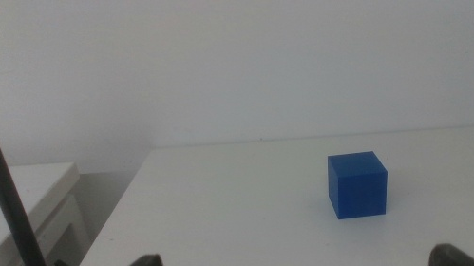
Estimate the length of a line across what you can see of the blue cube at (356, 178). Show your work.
Physical size ≈ 6.8 cm
Edges: (354, 153), (361, 217)
Size in the image = sqrt((361 - 354)^2 + (217 - 153)^2) = 64 px
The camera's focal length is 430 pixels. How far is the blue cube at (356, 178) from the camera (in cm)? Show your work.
Depth = focal length * physical size / size in the image = 430 * 6.8 / 64 = 45.7 cm
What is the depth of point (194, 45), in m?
0.590
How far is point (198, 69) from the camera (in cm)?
60.6
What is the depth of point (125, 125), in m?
0.647
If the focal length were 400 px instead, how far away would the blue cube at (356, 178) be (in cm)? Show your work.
Depth = focal length * physical size / size in the image = 400 * 6.8 / 64 = 42.5 cm
